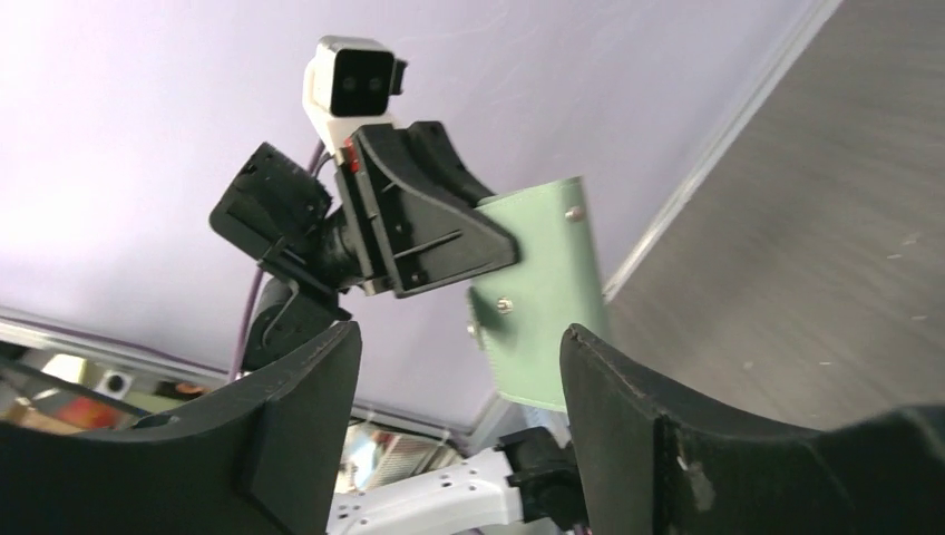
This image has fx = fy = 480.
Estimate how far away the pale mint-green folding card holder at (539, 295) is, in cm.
23.0
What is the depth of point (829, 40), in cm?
50.9
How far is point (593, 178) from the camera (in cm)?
68.8
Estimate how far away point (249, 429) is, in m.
0.075
